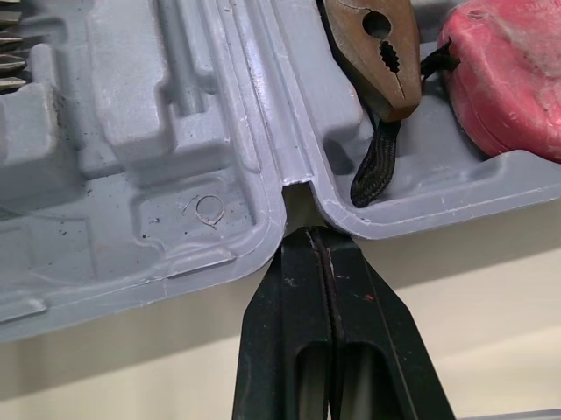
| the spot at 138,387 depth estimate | 10.2cm |
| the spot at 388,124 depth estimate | 9.7cm |
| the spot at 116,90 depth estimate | 8.9cm |
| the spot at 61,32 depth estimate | 11.4cm |
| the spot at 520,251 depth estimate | 10.8cm |
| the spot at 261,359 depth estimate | 5.6cm |
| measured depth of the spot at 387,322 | 6.1cm |
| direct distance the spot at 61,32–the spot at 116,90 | 4.9cm |
